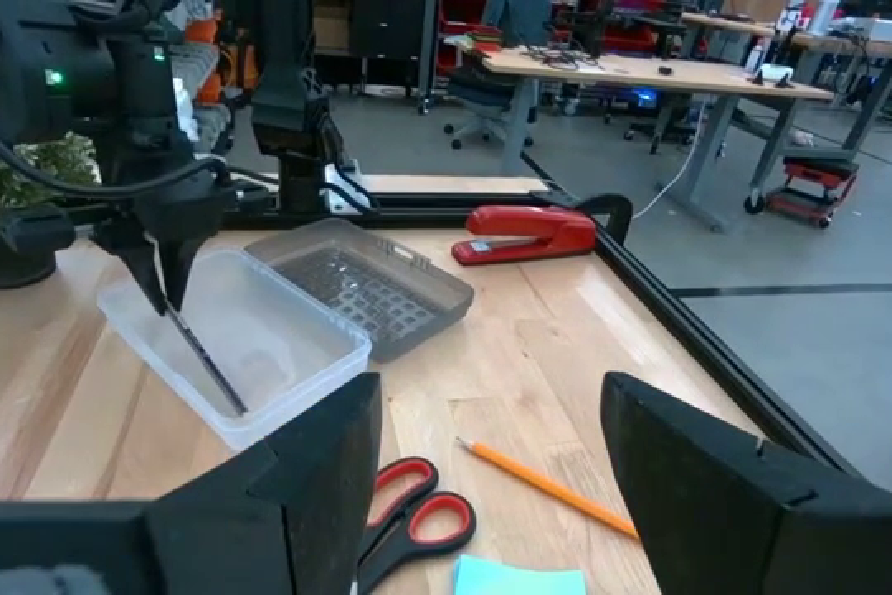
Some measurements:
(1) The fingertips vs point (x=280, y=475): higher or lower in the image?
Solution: Higher
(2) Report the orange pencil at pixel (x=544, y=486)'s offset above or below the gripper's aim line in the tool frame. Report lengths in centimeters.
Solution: 19.2 cm down
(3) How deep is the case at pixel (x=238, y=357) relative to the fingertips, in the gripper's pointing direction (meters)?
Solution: Approx. 0.300 m
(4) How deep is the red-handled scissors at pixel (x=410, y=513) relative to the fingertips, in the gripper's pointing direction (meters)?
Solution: Approx. 0.170 m
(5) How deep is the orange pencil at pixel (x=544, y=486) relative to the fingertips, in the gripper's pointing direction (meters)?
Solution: Approx. 0.202 m
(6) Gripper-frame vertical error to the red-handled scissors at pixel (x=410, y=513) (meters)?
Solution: 0.186 m down
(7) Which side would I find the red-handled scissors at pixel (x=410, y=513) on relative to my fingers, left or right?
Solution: Left
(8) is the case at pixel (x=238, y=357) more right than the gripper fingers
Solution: No
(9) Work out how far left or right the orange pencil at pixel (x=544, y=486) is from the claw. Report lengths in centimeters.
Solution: 6.2 cm to the right
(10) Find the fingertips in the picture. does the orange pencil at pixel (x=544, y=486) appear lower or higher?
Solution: Lower
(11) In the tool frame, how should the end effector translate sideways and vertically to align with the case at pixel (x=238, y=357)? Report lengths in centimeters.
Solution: 17.6 cm to the left, then 14.4 cm down
